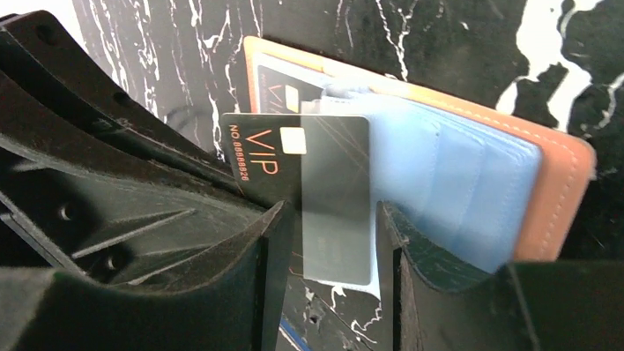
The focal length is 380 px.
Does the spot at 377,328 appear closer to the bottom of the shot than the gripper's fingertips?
yes
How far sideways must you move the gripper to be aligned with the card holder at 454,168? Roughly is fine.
right 0.04 meters
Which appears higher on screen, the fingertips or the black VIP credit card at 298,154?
the black VIP credit card at 298,154
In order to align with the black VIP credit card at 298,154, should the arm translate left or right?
left
